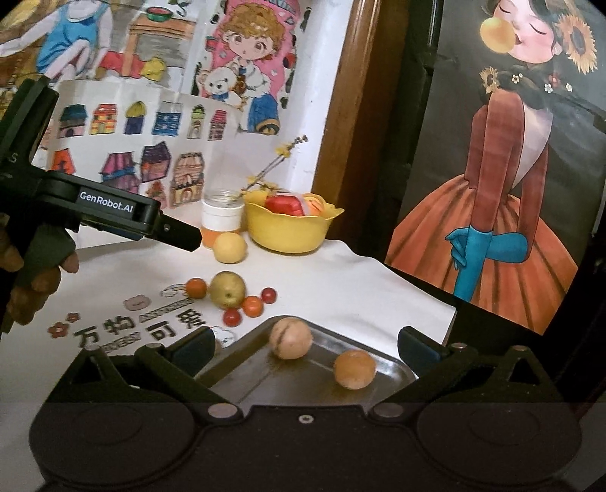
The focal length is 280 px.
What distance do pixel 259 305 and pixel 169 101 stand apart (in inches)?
14.21

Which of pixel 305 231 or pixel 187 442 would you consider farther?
pixel 305 231

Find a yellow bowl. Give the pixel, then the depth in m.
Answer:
(287, 230), 0.533 m

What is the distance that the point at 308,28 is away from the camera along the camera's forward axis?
1.701 feet

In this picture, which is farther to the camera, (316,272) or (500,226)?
(500,226)

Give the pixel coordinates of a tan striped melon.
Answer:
[290,338]

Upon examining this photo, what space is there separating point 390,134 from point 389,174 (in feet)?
0.399

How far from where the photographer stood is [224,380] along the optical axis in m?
0.269

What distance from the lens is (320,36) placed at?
55.7 centimetres

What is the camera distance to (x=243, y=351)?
1.016ft

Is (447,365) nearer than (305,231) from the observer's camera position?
Yes

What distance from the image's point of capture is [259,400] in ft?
0.842

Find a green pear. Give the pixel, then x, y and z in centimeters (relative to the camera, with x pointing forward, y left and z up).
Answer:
(227, 290), at (35.5, 10.1, -3.7)

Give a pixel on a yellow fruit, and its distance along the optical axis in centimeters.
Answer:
[230,247], 48.6 centimeters

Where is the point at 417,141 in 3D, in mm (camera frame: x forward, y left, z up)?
(722, -322, 345)

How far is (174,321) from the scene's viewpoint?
0.333 metres

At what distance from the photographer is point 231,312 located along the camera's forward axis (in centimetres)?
35.3

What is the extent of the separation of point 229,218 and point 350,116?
37.0 cm

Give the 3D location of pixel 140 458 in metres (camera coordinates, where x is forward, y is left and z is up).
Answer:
(0.036, 0.030, -0.036)

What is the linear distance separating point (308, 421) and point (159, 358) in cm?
5.2

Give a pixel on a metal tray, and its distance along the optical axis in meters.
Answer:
(389, 365), 0.321 meters

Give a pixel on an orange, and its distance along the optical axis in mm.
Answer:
(355, 368), 277 mm

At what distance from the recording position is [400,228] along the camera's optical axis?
0.827 m
